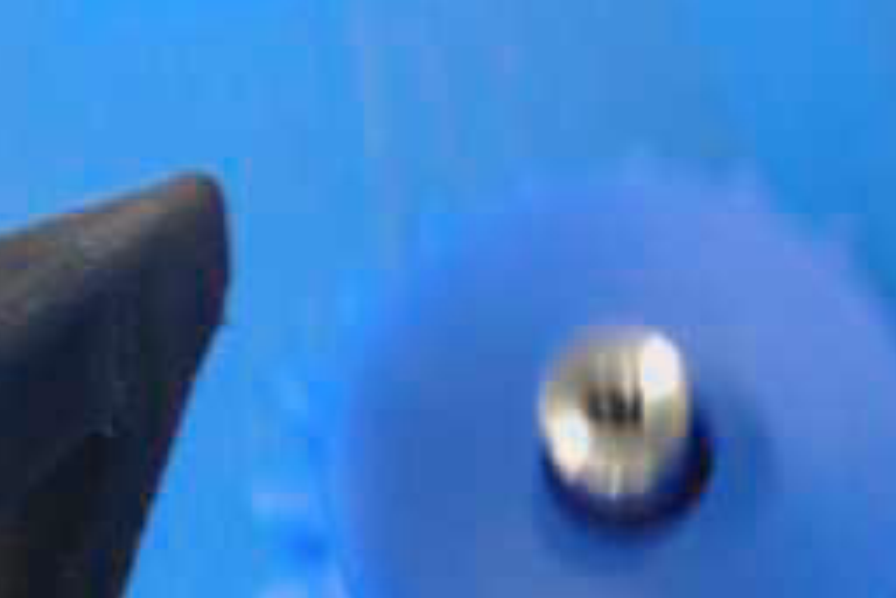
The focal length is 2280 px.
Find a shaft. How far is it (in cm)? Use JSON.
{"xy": [614, 410], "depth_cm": 17.7}
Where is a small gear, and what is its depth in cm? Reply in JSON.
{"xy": [628, 540], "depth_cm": 17.6}
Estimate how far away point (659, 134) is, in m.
0.24
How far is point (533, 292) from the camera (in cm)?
18.6
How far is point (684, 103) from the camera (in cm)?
24.1
